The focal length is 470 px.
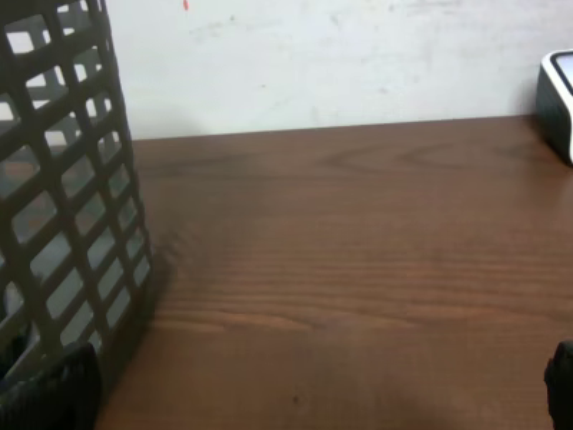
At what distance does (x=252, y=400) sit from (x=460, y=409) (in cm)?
12.1

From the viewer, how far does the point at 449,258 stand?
364 millimetres

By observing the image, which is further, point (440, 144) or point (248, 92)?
point (248, 92)

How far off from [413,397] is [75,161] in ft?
0.74

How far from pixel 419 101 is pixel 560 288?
0.33 m

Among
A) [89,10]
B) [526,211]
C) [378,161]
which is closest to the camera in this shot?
[89,10]

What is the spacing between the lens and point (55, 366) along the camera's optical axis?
0.288 feet

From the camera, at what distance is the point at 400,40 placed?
0.55 meters

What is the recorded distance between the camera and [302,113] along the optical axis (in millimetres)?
610

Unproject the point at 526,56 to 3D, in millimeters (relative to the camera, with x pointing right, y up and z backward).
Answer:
(289, 191, -534)

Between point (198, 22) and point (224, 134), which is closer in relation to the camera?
point (198, 22)

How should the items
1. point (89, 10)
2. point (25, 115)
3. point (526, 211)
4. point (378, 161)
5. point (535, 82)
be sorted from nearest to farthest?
point (25, 115)
point (89, 10)
point (526, 211)
point (378, 161)
point (535, 82)

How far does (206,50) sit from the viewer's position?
58.2cm

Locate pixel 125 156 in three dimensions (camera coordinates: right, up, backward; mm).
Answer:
(-96, 35, -286)

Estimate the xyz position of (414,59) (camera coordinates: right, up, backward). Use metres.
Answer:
(0.157, 0.190, -0.554)

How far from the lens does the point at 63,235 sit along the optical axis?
0.26m

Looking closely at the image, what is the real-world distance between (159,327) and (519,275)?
268 mm

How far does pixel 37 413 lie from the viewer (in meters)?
0.08

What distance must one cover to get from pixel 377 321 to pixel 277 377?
0.08 meters

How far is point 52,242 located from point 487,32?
0.51 metres

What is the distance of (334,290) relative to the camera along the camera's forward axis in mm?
353

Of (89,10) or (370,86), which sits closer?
(89,10)

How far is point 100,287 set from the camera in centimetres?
27.8
